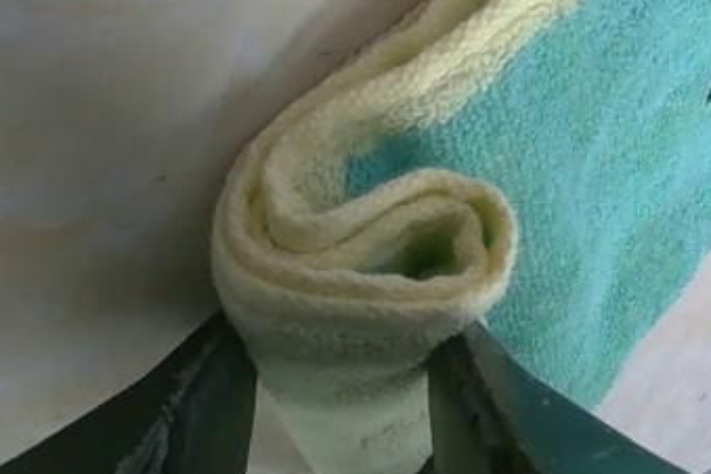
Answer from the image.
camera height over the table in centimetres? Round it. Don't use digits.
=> Nine centimetres
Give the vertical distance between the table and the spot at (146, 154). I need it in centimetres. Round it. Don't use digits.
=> Zero centimetres
